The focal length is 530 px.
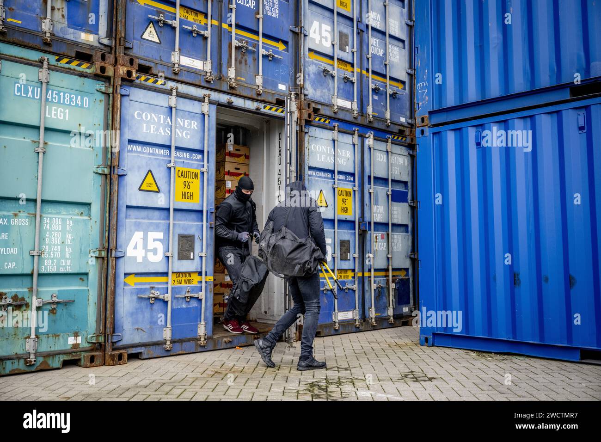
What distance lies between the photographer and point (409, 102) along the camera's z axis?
10.1 metres

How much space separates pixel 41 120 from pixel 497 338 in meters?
5.94

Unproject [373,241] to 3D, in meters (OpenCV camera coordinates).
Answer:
(1.24, 0.34, 8.96)

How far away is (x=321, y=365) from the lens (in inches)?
232

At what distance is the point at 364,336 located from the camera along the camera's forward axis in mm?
8414

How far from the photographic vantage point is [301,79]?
8.12m

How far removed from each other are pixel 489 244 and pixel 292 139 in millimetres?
2921

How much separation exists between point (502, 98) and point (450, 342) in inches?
131

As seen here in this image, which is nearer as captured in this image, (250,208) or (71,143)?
(71,143)

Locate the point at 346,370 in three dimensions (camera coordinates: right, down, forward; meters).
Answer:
(0.51, 1.65, 5.83)

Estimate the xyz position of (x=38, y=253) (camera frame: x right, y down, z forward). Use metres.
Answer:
(-2.72, 0.34, 5.49)

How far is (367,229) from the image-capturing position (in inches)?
351

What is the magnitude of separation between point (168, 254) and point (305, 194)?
189cm

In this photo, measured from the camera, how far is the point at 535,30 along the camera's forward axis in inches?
259

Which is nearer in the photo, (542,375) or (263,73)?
(542,375)

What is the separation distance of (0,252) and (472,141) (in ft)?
18.9

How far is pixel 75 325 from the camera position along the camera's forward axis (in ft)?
18.9

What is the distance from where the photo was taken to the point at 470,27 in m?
7.16

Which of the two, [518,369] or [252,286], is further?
[252,286]

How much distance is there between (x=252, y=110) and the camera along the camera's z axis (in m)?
7.51

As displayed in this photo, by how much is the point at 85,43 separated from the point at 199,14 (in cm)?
159
